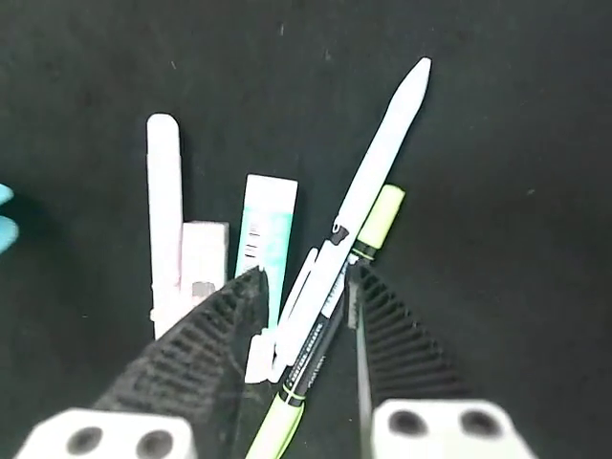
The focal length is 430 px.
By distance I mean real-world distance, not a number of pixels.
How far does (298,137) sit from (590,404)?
0.579 feet

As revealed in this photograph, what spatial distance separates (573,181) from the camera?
18.4 centimetres

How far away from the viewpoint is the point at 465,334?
191mm

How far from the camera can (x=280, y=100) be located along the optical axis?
0.180 metres

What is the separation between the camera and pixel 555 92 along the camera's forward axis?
180mm

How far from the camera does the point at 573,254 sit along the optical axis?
187 mm

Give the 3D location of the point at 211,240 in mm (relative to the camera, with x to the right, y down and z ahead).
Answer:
(-36, 7, 174)

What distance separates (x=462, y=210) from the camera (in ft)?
0.606

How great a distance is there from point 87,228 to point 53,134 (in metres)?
0.041

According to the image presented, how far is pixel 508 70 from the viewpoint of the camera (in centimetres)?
17.9

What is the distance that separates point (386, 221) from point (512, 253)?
57mm

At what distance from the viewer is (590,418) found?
19.6cm

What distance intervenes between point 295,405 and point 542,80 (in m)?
0.171

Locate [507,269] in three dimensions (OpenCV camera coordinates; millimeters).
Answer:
(89, 20, 187)

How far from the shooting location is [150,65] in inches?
7.00

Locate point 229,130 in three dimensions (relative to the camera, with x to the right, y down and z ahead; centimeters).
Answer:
(-2.9, -3.9, 18.1)

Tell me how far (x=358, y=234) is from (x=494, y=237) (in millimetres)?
59

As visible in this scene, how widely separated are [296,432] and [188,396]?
12.8cm
